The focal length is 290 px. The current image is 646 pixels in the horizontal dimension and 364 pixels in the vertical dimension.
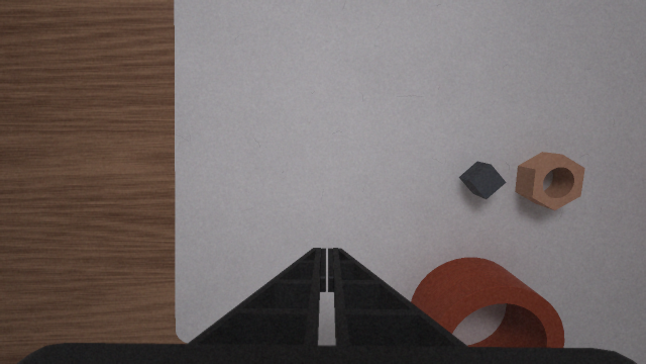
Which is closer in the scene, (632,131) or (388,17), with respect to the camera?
(388,17)

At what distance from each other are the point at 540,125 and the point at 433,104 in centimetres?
9.0

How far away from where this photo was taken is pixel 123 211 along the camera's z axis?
0.244 metres

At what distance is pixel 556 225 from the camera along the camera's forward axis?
9.97 inches

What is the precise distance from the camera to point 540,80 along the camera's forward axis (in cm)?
23.0

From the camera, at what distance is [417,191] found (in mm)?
244

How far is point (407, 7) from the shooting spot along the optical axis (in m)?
0.217

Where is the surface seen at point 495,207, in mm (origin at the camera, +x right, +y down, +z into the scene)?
(147, 22, 249)

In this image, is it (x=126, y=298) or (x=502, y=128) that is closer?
(x=502, y=128)

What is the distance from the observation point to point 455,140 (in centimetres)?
23.7

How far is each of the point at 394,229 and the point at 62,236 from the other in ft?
0.925

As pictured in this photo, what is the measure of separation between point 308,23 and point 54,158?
22.8cm

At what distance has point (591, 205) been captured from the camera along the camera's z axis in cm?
25.1

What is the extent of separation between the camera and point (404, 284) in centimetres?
26.0

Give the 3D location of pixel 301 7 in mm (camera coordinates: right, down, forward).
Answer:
(-16, -129, 215)

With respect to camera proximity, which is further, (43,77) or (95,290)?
(95,290)

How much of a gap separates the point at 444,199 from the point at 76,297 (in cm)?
33.3
